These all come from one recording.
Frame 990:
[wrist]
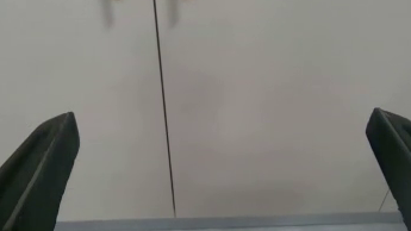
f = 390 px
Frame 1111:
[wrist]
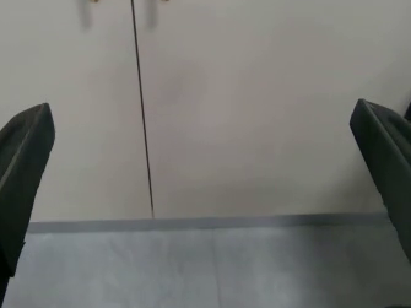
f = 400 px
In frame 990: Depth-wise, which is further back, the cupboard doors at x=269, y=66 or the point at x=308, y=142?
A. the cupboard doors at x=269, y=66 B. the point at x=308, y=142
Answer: B. the point at x=308, y=142
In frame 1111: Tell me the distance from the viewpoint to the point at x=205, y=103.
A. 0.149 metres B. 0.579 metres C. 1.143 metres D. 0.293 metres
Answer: B. 0.579 metres
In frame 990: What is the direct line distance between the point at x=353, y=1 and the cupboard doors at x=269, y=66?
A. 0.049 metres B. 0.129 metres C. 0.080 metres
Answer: B. 0.129 metres
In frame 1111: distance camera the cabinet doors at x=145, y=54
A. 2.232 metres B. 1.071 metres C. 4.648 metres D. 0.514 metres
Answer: D. 0.514 metres
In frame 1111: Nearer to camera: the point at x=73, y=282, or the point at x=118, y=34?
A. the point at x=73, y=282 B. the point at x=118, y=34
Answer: B. the point at x=118, y=34
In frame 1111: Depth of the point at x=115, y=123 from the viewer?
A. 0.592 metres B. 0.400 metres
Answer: A. 0.592 metres
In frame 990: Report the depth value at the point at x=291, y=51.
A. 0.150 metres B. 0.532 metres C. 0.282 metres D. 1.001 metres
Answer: B. 0.532 metres
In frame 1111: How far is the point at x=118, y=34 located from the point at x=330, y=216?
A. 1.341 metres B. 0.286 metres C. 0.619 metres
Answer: C. 0.619 metres
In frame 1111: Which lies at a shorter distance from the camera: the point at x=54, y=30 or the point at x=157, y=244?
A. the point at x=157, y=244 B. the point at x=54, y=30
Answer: B. the point at x=54, y=30
